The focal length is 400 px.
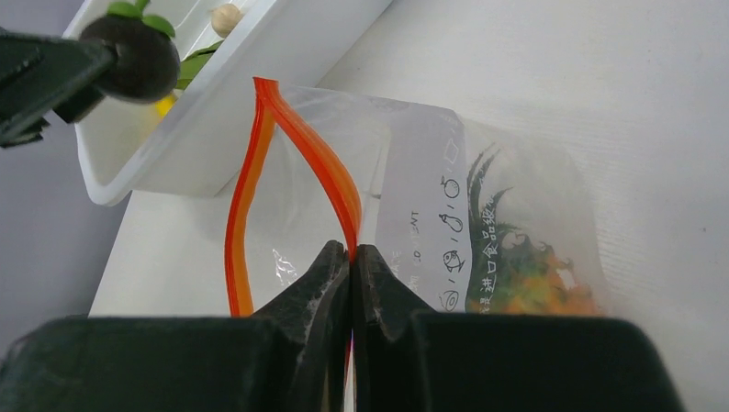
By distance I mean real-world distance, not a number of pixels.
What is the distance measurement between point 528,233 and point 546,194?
36 millimetres

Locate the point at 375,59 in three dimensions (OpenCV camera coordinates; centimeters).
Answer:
(1.3, -16.7, 44.8)

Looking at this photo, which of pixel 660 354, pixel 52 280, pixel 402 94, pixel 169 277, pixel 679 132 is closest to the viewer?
pixel 660 354

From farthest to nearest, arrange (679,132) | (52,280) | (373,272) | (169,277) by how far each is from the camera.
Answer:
(52,280) → (169,277) → (679,132) → (373,272)

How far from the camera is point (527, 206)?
342 mm

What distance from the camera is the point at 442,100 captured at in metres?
0.40

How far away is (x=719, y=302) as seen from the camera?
271mm

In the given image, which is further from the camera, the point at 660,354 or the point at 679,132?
the point at 679,132

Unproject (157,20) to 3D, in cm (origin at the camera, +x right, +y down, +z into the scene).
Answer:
(-14.6, -13.1, 27.3)

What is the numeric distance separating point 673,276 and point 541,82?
18.8cm

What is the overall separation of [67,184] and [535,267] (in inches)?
26.06

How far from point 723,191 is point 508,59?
0.649 feet

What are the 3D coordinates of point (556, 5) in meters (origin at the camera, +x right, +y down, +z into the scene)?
(0.177, -0.184, 0.362)

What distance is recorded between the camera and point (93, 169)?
0.43 meters

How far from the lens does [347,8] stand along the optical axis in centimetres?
40.8

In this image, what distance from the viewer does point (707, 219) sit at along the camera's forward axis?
0.926ft

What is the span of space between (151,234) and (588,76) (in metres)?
0.59

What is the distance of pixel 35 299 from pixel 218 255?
363mm

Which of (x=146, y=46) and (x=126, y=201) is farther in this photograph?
(x=126, y=201)

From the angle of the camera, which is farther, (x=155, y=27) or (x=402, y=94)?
(x=402, y=94)

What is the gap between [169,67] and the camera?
0.28 metres

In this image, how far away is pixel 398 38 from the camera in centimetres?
43.9

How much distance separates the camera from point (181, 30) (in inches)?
23.68
